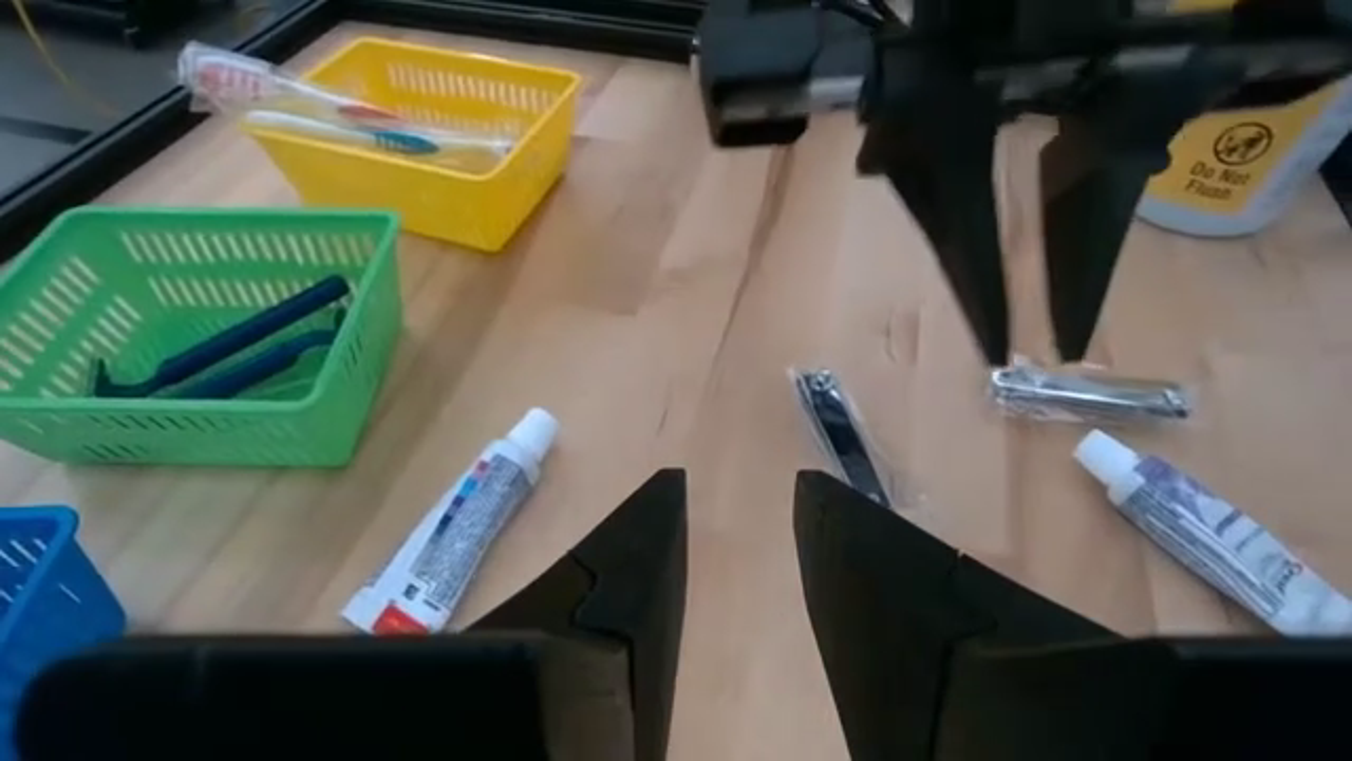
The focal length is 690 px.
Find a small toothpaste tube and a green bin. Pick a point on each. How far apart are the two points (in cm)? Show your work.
Small toothpaste tube: at (1194, 525), depth ≈ 25.1 cm
Green bin: at (134, 282), depth ≈ 32.2 cm
Difference in the image plane ≈ 46.2 cm
Depth difference = 32.2 - 25.1 = 7.1 cm
Straight-line distance = √(difference in the image plane² + depth difference²) = √(46.2² + 7.1²) = 46.7 cm
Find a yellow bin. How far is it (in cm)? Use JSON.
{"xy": [457, 91], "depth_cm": 41.5}
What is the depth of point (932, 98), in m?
0.178
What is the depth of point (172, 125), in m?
0.442
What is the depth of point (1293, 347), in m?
0.336
